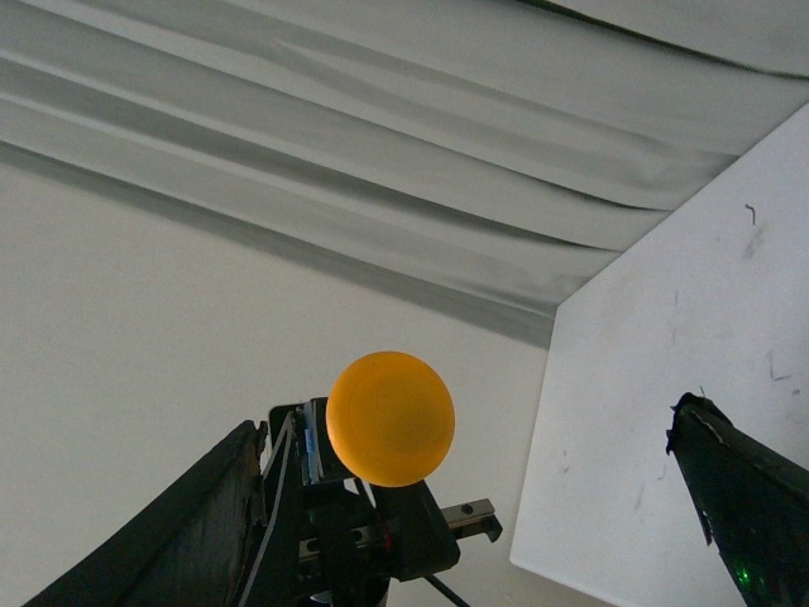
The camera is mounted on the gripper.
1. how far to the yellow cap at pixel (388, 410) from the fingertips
1.6 in, roughly.
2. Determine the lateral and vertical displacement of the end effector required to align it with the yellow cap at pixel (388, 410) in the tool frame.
The gripper should go 0.5 in to the left and 0.9 in down.
